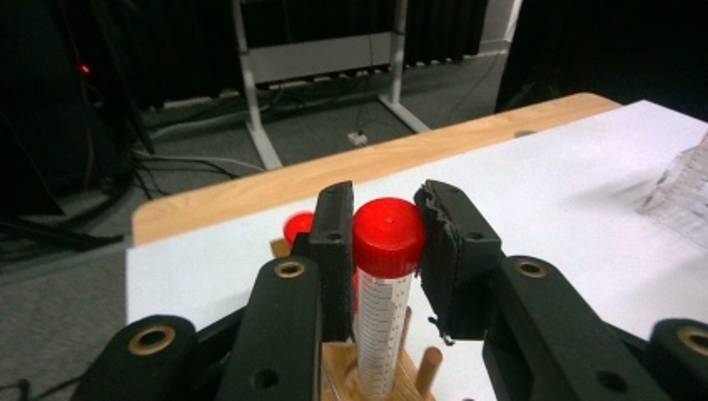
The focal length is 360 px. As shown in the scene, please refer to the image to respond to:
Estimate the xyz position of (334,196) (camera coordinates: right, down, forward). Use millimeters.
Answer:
(-5, -1, 96)

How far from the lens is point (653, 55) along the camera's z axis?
1.02 m

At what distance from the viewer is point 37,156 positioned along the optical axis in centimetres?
107.8

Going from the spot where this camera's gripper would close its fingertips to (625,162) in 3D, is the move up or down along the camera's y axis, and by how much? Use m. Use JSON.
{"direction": "up", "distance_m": 0.057}

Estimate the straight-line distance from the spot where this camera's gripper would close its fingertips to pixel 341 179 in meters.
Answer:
0.35

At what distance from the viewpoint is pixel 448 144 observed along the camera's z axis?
53.6 cm

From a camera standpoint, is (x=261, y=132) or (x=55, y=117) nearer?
(x=55, y=117)

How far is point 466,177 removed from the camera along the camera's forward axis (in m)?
0.44

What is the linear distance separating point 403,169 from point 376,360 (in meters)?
0.37

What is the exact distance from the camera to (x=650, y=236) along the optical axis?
0.36 m

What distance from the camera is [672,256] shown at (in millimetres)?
343

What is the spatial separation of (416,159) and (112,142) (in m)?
1.21

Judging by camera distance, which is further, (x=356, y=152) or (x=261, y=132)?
(x=261, y=132)

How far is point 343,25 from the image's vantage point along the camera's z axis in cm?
191.8

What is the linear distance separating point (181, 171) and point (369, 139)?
2.742 ft

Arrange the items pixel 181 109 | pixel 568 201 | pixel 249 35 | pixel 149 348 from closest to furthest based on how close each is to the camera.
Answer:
1. pixel 149 348
2. pixel 568 201
3. pixel 249 35
4. pixel 181 109

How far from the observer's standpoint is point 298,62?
1665mm

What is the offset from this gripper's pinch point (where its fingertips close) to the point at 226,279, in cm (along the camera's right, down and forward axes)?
(-12.0, 6.1, 20.0)

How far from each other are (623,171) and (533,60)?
45.43 inches

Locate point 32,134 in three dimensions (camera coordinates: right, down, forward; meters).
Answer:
(-0.939, -0.194, 1.050)

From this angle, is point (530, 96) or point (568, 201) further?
point (530, 96)

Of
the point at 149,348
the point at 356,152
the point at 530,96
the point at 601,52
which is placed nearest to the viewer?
the point at 149,348

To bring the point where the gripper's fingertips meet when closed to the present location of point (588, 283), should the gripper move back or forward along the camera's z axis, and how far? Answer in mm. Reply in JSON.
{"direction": "forward", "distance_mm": 203}

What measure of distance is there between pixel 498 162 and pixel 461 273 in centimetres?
42.9

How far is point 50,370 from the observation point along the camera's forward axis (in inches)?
34.31

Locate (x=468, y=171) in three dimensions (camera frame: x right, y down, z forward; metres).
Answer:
(0.141, -0.037, 0.449)

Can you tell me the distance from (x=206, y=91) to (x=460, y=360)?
205.6 centimetres
